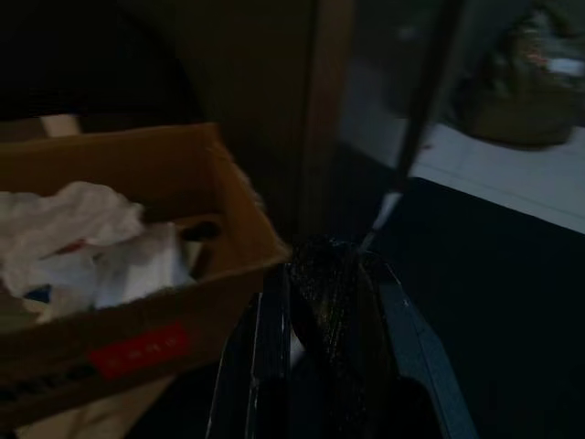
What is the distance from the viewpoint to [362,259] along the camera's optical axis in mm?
93

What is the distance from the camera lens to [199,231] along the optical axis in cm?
62.3

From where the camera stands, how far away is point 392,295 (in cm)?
7.9

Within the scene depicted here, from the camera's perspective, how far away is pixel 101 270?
44.6 cm

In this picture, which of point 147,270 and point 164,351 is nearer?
point 164,351

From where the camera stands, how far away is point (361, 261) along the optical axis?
0.300 feet

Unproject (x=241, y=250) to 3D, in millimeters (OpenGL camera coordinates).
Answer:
(-77, -55, -574)

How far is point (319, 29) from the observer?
50.8cm

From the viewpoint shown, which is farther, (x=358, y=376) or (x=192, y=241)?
(x=192, y=241)

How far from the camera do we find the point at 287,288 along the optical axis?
0.09 meters

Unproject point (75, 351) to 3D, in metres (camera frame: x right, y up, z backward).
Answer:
(-0.193, -0.123, -0.332)

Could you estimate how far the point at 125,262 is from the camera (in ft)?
1.57

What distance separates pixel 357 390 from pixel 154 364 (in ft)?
1.23

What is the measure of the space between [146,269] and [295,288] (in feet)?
1.42

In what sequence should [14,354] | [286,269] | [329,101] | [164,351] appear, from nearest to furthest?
[286,269], [14,354], [164,351], [329,101]

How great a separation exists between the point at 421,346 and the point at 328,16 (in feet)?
1.67

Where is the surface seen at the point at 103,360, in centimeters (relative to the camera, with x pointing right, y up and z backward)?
(-18.1, -14.1, -35.8)

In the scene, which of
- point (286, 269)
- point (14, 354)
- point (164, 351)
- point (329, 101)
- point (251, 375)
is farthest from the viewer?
point (329, 101)

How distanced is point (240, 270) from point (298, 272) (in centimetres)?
25.8

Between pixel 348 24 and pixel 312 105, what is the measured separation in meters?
0.14

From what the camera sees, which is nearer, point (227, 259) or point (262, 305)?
point (262, 305)

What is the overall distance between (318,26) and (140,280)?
1.348 ft

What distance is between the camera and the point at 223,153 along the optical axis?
0.54 metres
